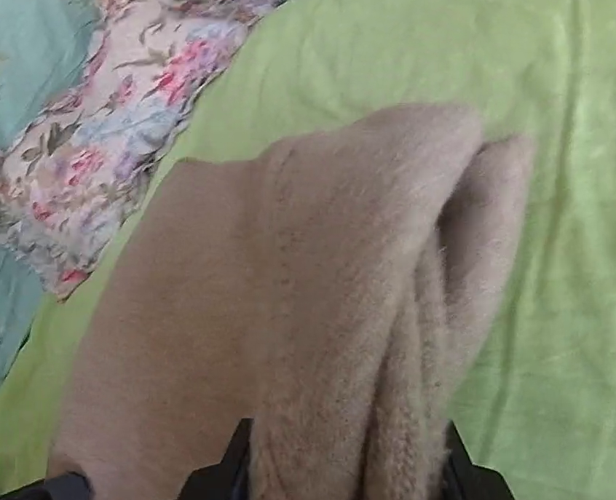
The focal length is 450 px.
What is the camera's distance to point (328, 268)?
0.124m

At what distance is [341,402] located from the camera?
9.9cm

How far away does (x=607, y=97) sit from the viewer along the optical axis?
165 millimetres

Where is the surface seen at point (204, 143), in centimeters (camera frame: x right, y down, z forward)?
(-10.5, -11.0, 43.9)

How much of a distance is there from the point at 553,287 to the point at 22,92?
671mm

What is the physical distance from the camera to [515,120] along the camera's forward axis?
196mm

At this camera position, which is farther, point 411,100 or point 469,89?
point 411,100

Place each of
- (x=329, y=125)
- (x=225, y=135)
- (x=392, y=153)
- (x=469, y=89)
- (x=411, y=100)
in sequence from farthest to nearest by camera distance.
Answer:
(x=225, y=135)
(x=329, y=125)
(x=411, y=100)
(x=469, y=89)
(x=392, y=153)

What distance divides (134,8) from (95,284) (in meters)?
0.388

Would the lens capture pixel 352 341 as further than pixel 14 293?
No

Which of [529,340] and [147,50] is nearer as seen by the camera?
[529,340]

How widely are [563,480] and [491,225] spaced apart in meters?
0.082

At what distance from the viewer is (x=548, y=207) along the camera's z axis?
16.0 centimetres

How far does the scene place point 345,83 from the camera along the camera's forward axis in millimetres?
319

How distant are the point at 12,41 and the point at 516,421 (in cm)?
70.0

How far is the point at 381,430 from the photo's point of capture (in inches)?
3.76

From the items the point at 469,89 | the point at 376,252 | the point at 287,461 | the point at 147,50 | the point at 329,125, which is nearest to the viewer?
the point at 287,461

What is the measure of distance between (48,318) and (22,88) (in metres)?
0.328

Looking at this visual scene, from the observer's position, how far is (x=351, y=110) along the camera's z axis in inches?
11.77

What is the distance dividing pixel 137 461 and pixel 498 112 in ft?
0.769

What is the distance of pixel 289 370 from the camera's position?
0.110m

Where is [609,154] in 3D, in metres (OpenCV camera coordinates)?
(0.121, -0.044, 0.153)

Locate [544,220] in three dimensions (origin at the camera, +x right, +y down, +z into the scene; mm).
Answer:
(91, -14, 158)
